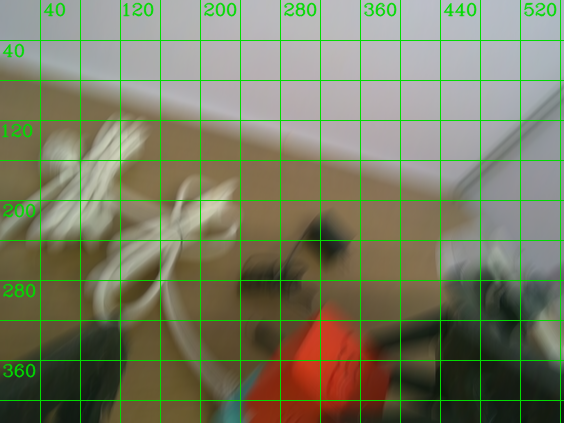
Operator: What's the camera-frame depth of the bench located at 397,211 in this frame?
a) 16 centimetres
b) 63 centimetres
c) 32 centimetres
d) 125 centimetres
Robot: b)
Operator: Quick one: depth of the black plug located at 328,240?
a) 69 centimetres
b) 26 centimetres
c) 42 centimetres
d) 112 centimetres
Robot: c)
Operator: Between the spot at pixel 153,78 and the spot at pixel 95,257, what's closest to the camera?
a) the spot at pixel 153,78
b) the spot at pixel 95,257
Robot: b)
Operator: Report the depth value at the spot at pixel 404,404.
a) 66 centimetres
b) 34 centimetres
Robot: b)
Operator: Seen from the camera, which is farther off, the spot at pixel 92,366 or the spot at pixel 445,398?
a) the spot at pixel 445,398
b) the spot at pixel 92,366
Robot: a)
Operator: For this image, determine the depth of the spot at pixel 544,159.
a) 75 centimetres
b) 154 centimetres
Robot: a)
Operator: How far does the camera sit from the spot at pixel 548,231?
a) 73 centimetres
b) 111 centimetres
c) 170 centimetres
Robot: a)
